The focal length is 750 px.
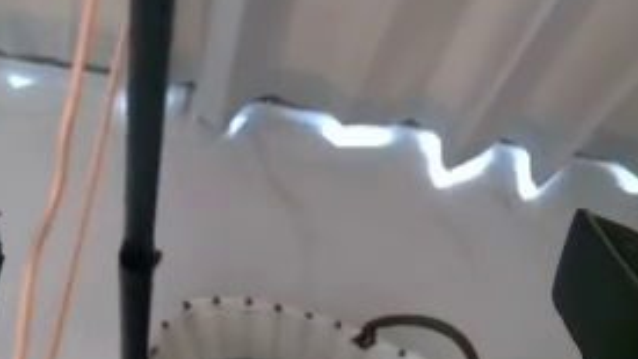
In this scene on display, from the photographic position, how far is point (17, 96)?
1.43 meters

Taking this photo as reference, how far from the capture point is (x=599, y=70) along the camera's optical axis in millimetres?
1362

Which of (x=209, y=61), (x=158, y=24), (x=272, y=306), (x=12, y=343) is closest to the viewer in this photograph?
(x=158, y=24)

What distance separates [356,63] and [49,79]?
0.60 meters

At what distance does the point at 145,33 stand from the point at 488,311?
3.909ft

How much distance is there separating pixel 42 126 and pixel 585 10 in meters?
0.96

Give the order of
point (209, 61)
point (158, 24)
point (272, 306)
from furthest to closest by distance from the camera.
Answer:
point (209, 61) → point (272, 306) → point (158, 24)

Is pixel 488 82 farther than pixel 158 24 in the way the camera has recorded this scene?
Yes

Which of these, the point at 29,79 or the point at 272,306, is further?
the point at 29,79

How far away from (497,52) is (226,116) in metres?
0.50

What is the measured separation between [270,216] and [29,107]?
513mm

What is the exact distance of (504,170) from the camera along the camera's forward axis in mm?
1596

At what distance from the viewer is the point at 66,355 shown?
3.871 ft

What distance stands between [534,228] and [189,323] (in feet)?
2.99

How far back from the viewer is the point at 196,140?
1.47m

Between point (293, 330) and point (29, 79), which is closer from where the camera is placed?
point (293, 330)

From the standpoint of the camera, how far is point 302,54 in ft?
4.63

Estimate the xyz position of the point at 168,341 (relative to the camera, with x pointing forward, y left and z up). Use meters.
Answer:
(0.808, 0.167, -0.180)

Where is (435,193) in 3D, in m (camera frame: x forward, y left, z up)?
(1.528, -0.223, -0.031)

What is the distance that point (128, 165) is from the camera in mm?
428

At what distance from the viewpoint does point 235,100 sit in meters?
1.43

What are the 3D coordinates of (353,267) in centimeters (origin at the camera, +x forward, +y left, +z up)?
(140.1, -6.1, -16.5)

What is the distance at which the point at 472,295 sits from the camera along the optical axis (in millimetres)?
1427
